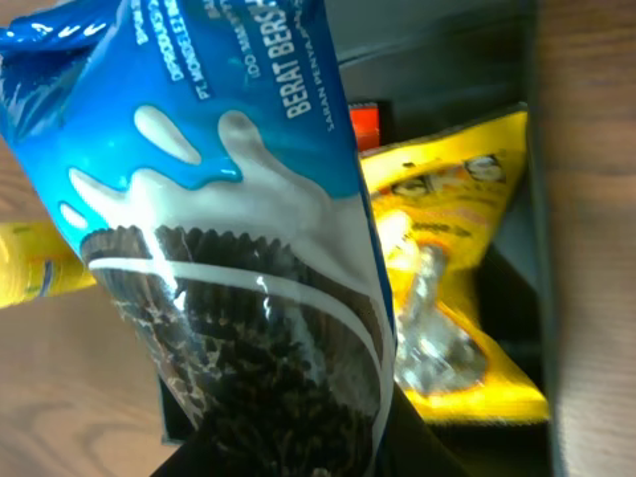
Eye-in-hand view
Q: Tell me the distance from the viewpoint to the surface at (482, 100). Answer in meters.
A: The surface at (482, 100) sits about 0.220 m away.
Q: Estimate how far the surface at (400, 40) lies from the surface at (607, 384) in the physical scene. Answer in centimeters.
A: My estimate is 20.8 cm.
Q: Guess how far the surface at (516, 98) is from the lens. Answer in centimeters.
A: Somewhere near 21.5 cm.
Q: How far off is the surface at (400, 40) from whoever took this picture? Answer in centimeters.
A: Approximately 23.3 cm.
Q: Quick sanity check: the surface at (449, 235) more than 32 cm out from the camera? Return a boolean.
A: False
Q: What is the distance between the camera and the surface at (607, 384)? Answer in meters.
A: It's 0.216 m away.
